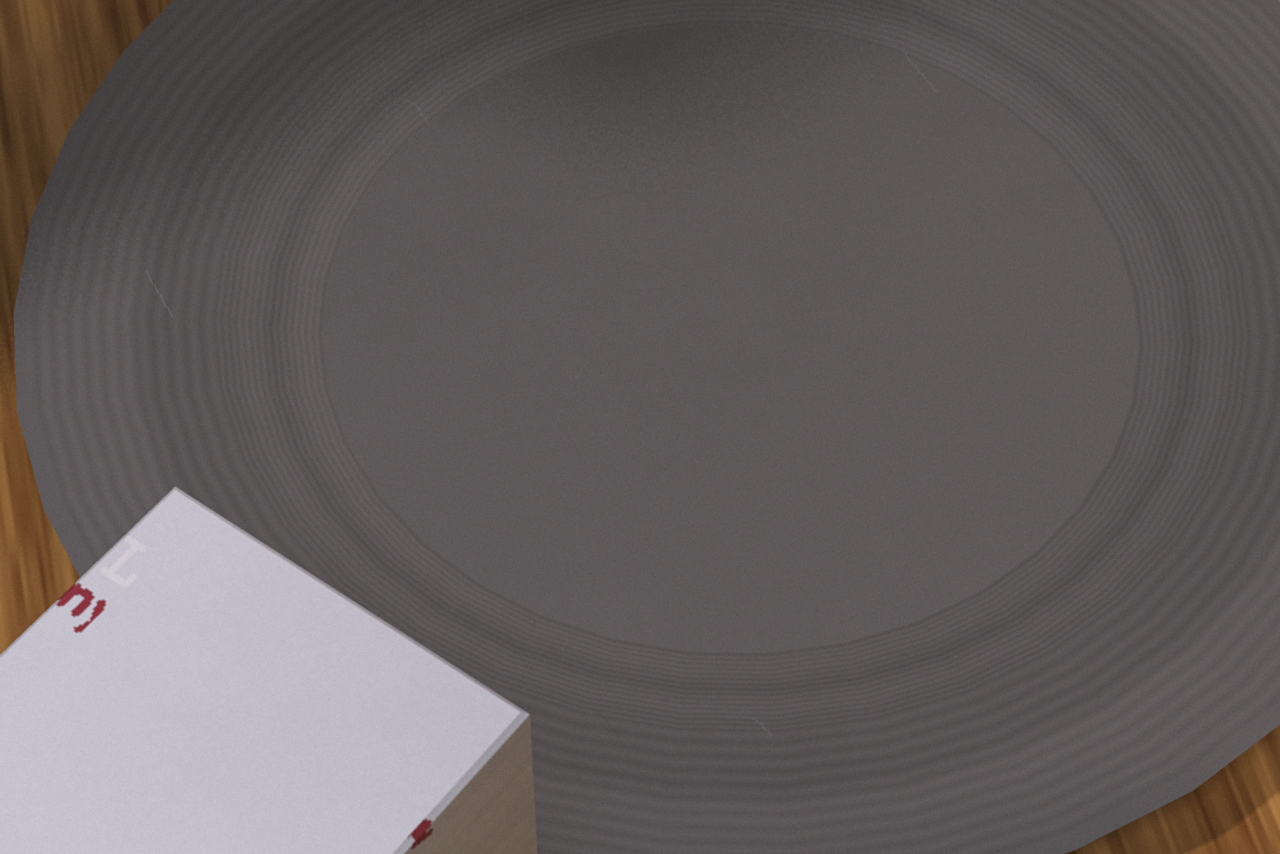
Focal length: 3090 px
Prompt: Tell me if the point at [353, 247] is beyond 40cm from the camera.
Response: Yes.

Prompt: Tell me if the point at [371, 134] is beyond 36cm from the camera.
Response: Yes.

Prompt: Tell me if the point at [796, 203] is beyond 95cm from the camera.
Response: No.

